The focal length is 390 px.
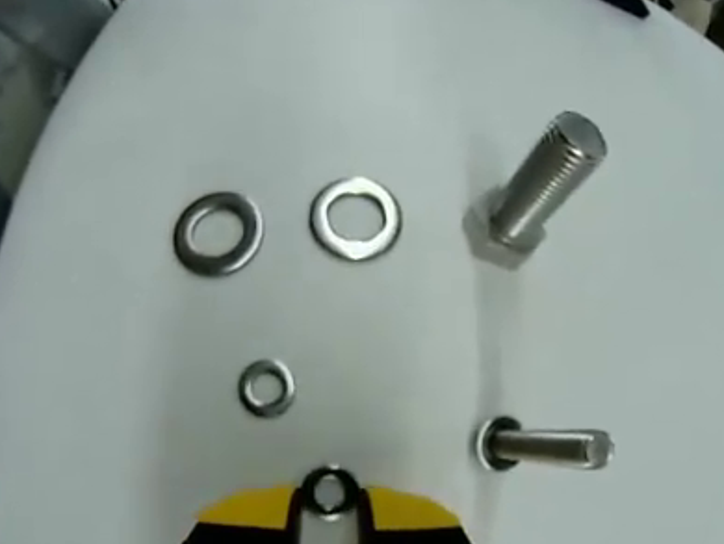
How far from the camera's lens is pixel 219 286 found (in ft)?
0.450

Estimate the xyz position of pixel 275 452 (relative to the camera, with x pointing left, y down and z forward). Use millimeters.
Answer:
(28, 59, 117)

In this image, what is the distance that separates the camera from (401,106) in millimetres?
178

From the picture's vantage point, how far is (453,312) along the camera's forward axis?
0.141 meters

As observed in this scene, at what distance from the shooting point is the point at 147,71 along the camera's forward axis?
181 millimetres

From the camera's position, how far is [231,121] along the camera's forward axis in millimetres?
167

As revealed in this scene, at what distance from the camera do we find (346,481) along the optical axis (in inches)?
4.55

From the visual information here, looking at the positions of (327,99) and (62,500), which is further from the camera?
(327,99)

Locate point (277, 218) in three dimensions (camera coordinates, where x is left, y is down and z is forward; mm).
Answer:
(32, -21, 149)

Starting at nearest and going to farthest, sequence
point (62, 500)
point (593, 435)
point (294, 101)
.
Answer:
point (593, 435) < point (62, 500) < point (294, 101)

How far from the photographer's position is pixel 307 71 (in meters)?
0.183

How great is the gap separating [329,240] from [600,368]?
4.80 inches

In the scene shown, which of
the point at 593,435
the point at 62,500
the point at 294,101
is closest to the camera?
the point at 593,435

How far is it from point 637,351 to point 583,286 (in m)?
0.041

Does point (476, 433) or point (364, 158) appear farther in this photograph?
point (364, 158)

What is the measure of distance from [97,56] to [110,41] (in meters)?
0.017

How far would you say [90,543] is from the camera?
9.4cm

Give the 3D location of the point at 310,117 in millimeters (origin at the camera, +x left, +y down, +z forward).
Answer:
(22, -71, 170)

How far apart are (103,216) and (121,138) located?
0.046 metres

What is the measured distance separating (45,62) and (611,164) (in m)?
0.387

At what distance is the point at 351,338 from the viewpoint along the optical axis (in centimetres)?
13.4

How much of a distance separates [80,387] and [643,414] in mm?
233

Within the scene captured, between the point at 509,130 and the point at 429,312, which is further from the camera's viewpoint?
the point at 509,130
